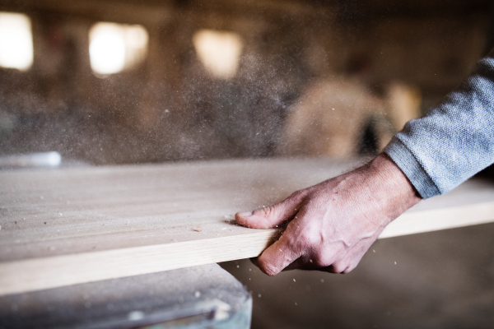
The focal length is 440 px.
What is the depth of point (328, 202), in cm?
44.7
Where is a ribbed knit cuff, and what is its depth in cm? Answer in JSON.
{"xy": [411, 169], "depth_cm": 46.6}
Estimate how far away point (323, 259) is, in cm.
45.1
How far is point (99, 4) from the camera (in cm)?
63.5
